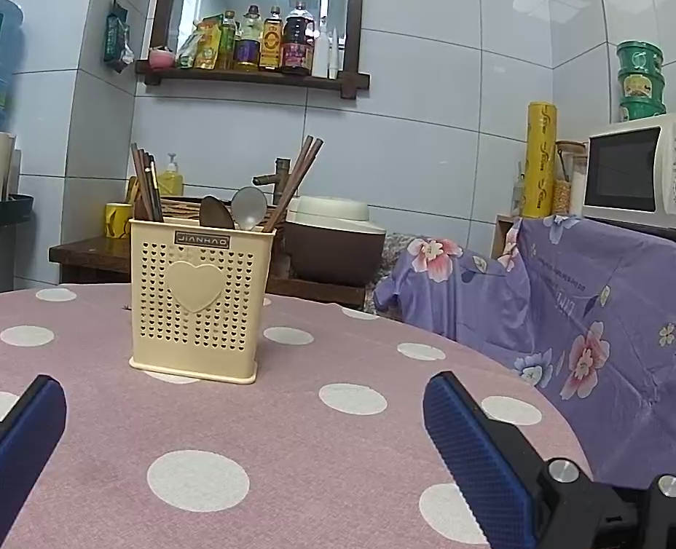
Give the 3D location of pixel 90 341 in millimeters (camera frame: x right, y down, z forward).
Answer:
(-288, 84, 467)

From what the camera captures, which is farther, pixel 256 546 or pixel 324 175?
pixel 324 175

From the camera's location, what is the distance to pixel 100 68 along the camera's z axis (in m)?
1.070

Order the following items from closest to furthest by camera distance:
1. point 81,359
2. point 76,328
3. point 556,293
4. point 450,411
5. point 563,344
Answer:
point 450,411 < point 81,359 < point 76,328 < point 563,344 < point 556,293

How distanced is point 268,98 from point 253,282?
113.5cm

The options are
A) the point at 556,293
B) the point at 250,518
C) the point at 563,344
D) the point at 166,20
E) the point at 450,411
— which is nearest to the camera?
the point at 450,411

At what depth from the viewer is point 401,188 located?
1.460m

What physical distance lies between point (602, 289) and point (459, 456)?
0.899 m

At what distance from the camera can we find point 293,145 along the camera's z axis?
141.5 centimetres

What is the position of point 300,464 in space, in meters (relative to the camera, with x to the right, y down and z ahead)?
(-0.023, 0.143, 0.315)

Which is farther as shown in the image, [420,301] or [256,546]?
[420,301]

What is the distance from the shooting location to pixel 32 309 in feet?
1.707

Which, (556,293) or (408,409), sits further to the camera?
(556,293)

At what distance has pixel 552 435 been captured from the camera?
39.6 centimetres

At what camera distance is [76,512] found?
204 millimetres

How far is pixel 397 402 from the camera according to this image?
451 mm

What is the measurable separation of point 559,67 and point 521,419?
141.8 cm

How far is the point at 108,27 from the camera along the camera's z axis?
103.3 cm

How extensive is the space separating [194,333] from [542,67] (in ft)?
5.136

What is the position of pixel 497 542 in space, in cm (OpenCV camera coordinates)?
(3.5, 5.4, 7.6)

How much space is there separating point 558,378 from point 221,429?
0.815 m

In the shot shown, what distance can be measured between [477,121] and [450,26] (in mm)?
349

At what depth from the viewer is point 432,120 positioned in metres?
1.425
